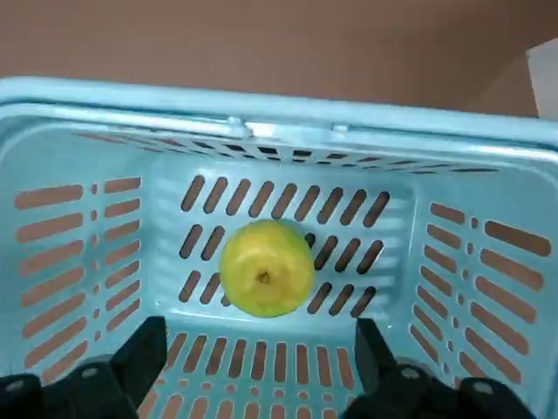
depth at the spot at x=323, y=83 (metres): 0.30
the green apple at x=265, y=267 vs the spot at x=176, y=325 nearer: green apple at x=265, y=267
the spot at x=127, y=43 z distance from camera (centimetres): 30
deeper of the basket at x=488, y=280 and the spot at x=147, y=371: basket at x=488, y=280
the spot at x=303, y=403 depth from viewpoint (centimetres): 26
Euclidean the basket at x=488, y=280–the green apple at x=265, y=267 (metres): 0.16
